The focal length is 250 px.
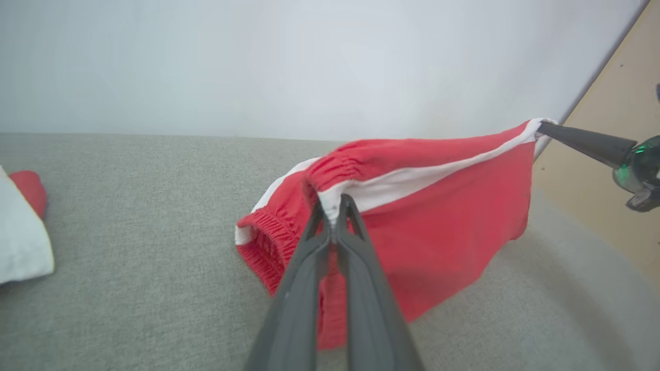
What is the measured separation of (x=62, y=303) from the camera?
0.138 metres

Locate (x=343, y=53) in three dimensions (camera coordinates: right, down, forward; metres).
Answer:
(0.026, -0.302, 0.522)

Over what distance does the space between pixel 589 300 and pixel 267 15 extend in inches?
25.29

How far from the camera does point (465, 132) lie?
0.843 m

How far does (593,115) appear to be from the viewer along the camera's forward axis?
2.964ft

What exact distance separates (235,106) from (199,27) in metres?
0.139

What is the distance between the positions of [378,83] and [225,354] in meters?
0.611

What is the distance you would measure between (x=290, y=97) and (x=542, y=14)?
780mm

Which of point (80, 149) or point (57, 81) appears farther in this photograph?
point (57, 81)

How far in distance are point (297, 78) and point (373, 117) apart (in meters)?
0.231

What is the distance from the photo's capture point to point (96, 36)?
1.130 ft

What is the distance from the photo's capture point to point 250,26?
424 millimetres

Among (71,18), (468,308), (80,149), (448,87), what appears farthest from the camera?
(448,87)

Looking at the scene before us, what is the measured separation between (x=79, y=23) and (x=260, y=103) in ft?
0.940

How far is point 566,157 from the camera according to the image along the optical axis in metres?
0.994

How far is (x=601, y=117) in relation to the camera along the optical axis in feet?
2.884

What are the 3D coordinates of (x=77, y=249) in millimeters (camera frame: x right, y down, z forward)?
(-177, 37, 165)

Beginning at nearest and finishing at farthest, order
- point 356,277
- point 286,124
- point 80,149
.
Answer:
point 356,277 < point 80,149 < point 286,124

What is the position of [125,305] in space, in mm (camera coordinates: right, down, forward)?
(-127, 68, 148)

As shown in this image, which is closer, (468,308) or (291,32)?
(468,308)

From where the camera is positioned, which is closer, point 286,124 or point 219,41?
point 219,41

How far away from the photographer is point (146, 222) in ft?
0.646

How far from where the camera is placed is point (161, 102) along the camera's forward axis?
431 millimetres
